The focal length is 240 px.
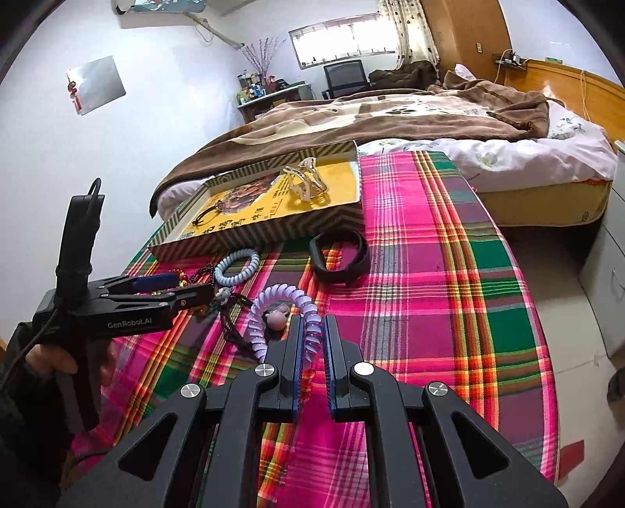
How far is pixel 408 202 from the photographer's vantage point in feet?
0.869

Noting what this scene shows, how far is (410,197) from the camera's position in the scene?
0.891 feet

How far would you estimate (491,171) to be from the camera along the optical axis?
446mm

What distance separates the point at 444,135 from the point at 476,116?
0.388 metres

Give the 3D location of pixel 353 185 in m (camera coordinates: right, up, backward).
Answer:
(0.061, 0.110, -0.328)

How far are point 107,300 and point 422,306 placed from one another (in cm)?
23.3

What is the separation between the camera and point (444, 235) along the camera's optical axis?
8.24 inches

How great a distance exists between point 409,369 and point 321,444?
2.87 inches

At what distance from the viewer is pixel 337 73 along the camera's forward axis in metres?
1.989

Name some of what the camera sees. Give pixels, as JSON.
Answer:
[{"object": "purple coil hair tie", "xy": [274, 297]}]

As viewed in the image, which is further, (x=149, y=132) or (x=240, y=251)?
(x=149, y=132)

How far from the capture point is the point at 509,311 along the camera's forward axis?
0.433 ft

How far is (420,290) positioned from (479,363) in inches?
2.95

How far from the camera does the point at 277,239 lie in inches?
10.61

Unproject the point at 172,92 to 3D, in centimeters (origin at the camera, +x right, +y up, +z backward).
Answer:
(-112.4, 138.4, -134.1)

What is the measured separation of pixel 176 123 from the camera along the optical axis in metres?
1.459

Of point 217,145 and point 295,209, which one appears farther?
point 217,145

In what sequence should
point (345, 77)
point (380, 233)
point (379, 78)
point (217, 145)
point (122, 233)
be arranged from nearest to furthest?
point (380, 233) < point (217, 145) < point (122, 233) < point (379, 78) < point (345, 77)
